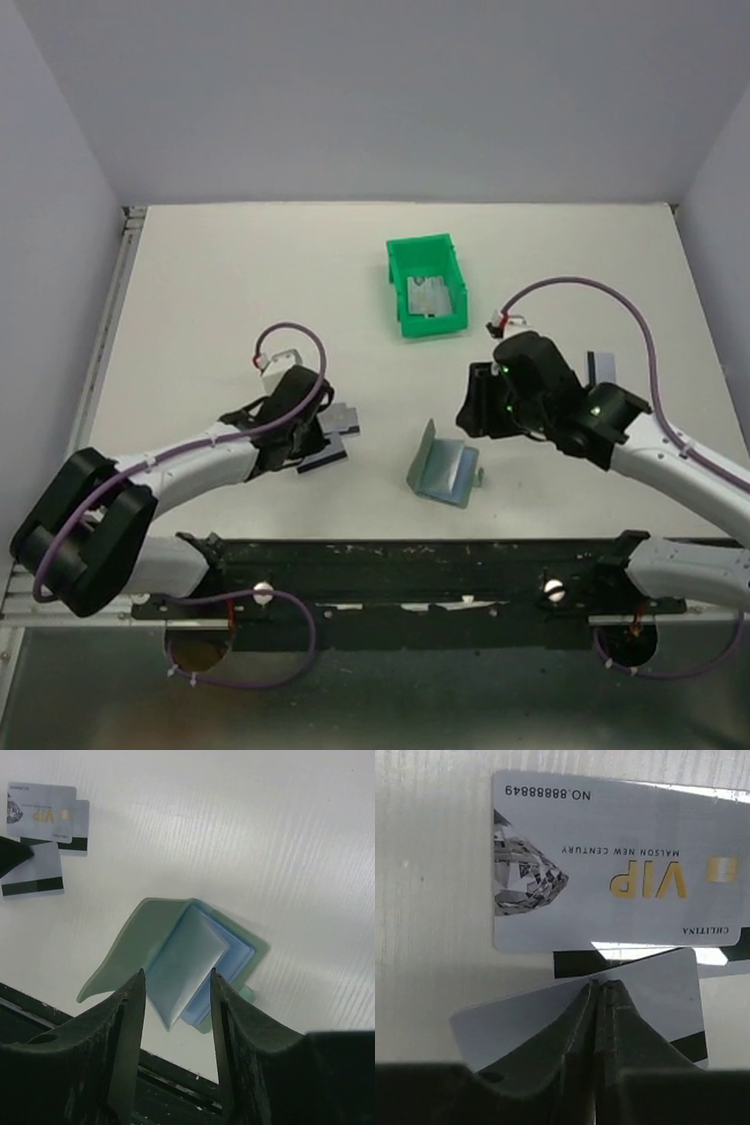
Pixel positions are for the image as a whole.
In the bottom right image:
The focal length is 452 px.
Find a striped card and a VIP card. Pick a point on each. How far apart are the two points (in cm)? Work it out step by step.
Striped card: at (645, 996), depth ≈ 15.8 cm
VIP card: at (622, 864), depth ≈ 14.2 cm
Difference in the image plane ≈ 4.5 cm
Depth difference = 15.8 - 14.2 = 1.6 cm
Total distance = √(difference in the image plane² + depth difference²) = √(4.5² + 1.6²) = 4.8 cm
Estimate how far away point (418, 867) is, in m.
0.126
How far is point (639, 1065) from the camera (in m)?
0.078
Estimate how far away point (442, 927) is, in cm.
13.3
